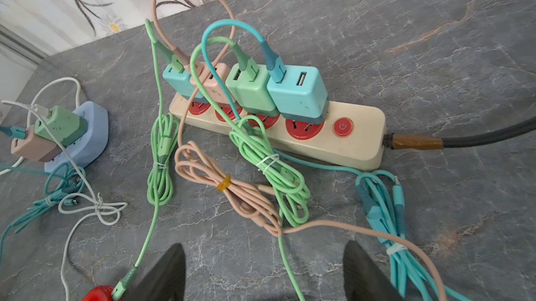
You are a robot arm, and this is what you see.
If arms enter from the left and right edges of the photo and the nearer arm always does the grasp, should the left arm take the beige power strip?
no
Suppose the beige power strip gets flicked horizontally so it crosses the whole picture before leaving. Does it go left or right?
left
